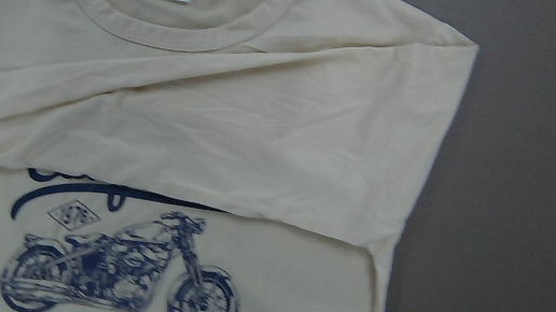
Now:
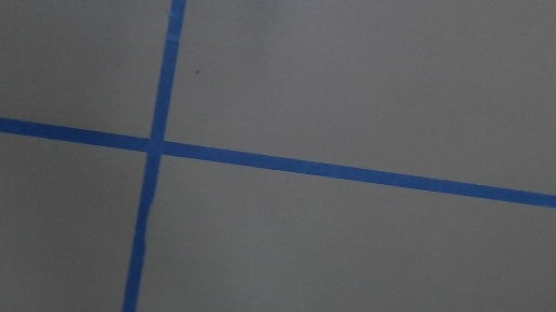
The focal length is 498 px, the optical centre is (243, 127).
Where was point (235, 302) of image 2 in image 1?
out of view
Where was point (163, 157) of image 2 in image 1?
out of view
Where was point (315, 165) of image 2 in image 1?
out of view
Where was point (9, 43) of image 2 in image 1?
[492, 256]
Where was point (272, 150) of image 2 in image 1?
out of view
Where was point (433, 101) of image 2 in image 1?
out of view
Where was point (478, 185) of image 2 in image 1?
out of view
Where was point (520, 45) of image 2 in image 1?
out of view
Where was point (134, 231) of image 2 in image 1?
out of view
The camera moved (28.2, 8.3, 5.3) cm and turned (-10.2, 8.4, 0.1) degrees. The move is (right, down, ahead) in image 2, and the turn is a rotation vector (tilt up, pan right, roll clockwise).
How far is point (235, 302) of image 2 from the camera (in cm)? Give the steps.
Match in image 1: out of view, so can't triangulate
Depth ≈ 36.4 cm
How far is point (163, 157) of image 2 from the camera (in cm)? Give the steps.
Match in image 1: out of view, so can't triangulate
Depth ≈ 35.3 cm
